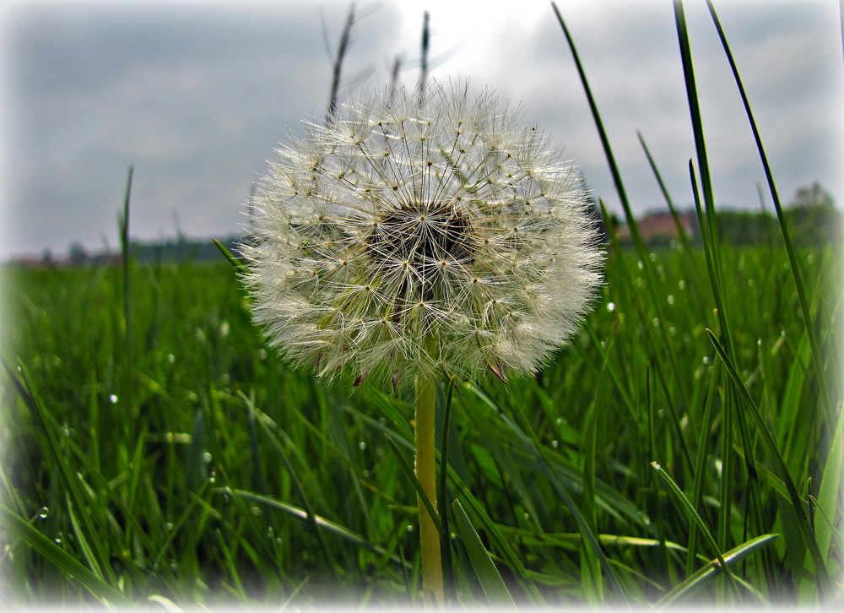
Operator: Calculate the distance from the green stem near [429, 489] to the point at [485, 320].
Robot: About 1 inch.
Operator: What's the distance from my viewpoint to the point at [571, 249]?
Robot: About 4 inches.
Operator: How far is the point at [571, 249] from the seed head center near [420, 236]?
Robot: About 1 inch.
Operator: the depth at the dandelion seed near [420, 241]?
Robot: About 4 inches.
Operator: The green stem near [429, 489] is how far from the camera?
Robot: About 3 inches.
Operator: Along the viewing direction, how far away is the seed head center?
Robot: About 4 inches.
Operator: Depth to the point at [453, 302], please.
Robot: About 4 inches.
